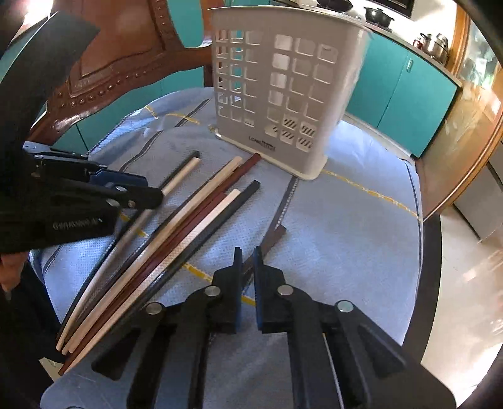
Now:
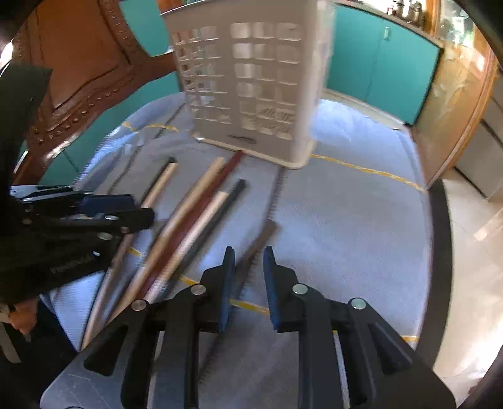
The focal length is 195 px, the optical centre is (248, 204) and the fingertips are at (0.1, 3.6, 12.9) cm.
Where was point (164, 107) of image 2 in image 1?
[189, 98]
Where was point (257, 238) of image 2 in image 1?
[265, 241]
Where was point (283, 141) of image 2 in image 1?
[300, 152]
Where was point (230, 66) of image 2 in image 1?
[266, 73]
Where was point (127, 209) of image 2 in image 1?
[137, 185]
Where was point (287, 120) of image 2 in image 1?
[308, 133]
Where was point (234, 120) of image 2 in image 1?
[257, 124]
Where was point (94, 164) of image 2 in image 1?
[110, 140]
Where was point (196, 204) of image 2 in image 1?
[208, 197]
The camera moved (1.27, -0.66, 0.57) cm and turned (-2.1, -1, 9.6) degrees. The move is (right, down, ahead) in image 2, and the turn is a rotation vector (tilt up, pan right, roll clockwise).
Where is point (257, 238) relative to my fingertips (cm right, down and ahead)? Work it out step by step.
Match in image 1: (265, 241)
Lens distortion: small
Corrected for the turn = (265, 241) rotated by (2.1, 1, -9.6) degrees = (274, 230)
Disparity in x = 274 - 257 = 17 px
Pixels from centre = 274 - 248 = 26 px
Depth = (focal length * move right - pixels from centre * move ahead) / disparity = (195 * 1.27 - 26 * 0.57) / 17 = (247.65 - 14.82) / 17 = 232.83 / 17 = 13.7 cm
Right of the camera = (x - centre x) * depth / focal length = (257 - 248) * 13.7 / 195 = 0.6 cm
Down from the camera = (y - centre y) * depth / focal length = (238 - 204) * 13.7 / 195 = 2.4 cm
From the fingertips = (right, down, depth) - fingertips = (0.6, 2.4, 13.7) - (0.1, 3.6, 12.9) = (0.5, -1.2, 0.8) cm
Would the fingertips close on that exact spot? maybe
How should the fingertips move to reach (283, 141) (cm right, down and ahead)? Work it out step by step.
Match in image 1: (300, 152)
Lens distortion: too large to triangulate
Depth by eye ≈ 16.9 cm
Right of the camera ≈ 3.1 cm
Down from the camera ≈ -5.8 cm
From the fingertips = (right, down, depth) - fingertips = (3.1, -5.8, 16.9) - (0.1, 3.6, 12.9) = (3.0, -9.4, 4.0) cm
Would the fingertips close on that exact spot? no
